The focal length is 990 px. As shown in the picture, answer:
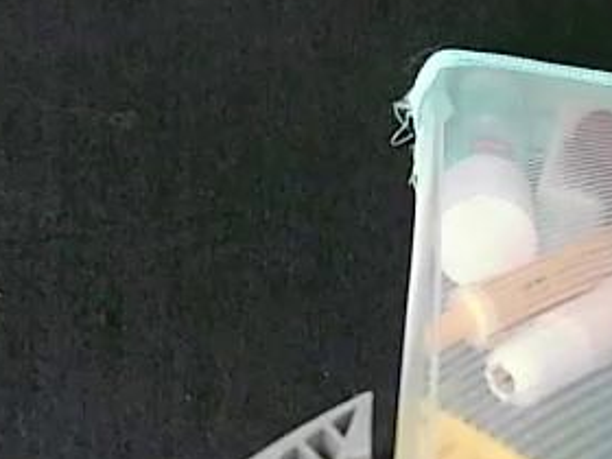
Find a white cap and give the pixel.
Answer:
[488,226]

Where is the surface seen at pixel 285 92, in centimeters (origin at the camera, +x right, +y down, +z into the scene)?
(-0.5, -3.1, 23.2)

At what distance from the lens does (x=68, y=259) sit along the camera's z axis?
247 millimetres

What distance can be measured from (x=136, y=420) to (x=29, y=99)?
0.082 meters

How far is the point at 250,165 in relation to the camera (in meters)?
0.236

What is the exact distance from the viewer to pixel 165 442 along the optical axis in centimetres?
25.6

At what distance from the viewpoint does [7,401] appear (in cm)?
25.7

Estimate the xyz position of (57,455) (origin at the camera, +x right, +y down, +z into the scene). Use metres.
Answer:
(-0.062, 0.057, 0.260)

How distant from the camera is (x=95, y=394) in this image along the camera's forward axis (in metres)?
0.255

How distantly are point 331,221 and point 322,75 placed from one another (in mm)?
34

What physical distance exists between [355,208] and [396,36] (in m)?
0.041

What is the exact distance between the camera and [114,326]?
250 mm

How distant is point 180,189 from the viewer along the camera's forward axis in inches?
9.44

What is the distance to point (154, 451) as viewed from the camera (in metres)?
0.257

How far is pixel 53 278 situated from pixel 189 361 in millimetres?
38
